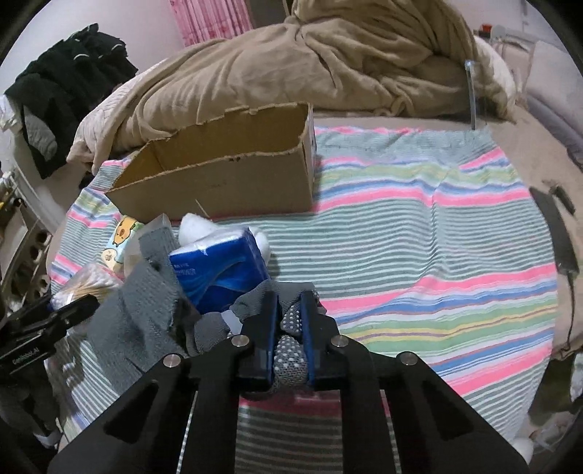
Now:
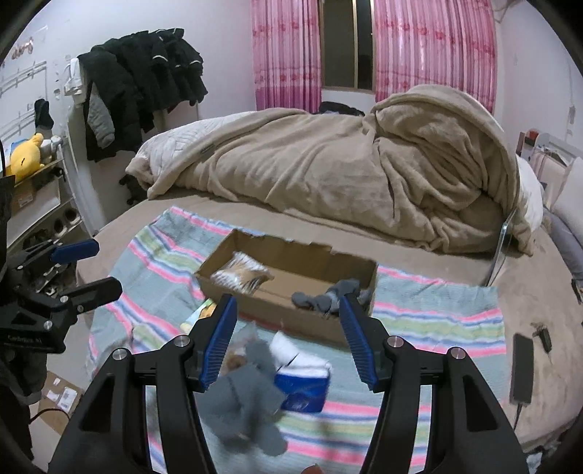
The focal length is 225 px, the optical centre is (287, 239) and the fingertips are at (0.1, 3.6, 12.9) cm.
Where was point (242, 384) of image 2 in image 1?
[130, 293]
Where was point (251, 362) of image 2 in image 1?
[144, 258]
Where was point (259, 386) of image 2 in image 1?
[147, 284]
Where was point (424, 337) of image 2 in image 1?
[411, 181]
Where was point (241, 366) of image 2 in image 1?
[134, 270]
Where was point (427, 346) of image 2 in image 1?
[419, 191]
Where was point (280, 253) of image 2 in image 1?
[201, 144]
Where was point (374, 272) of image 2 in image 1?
[309, 115]
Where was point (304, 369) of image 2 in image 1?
[206, 240]
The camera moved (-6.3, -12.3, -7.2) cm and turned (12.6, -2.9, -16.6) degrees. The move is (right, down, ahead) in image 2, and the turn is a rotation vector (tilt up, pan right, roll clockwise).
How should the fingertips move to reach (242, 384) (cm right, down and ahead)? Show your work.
Same point in image 1: (130, 293)
Lens distortion: too large to triangulate
Depth by eye ≈ 19.6 cm
Right of the camera ≈ -4.8 cm
Down from the camera ≈ 15.2 cm
From the fingertips = (right, down, depth) − fingertips = (-4.8, 15.2, 19.6) − (0.1, 3.6, 12.9) = (-4.9, 11.6, 6.7) cm
Between the fingers? no
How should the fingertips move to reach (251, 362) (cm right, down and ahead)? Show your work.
Same point in image 1: (144, 258)
Lens distortion: too large to triangulate
Depth by eye ≈ 22.1 cm
Right of the camera ≈ -4.0 cm
Down from the camera ≈ 13.7 cm
From the fingertips = (right, down, depth) − fingertips = (-4.0, 13.7, 22.1) − (0.1, 3.6, 12.9) = (-4.1, 10.1, 9.2) cm
Between the fingers? no
